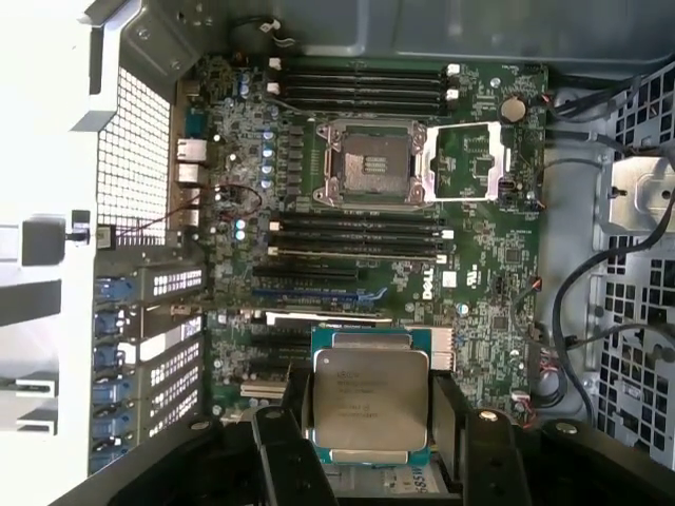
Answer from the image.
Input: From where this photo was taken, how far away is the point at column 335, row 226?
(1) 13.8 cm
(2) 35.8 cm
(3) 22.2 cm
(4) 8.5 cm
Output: 2
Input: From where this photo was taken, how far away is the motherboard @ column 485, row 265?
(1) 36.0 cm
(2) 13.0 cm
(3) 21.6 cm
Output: 1
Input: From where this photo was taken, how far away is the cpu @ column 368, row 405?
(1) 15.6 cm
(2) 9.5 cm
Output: 1
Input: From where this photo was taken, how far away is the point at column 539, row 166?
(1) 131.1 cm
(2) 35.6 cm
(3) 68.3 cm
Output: 2
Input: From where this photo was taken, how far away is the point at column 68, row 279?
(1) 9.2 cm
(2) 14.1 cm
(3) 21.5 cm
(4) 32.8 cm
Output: 3
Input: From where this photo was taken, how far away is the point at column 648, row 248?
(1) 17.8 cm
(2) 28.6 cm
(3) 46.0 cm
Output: 2
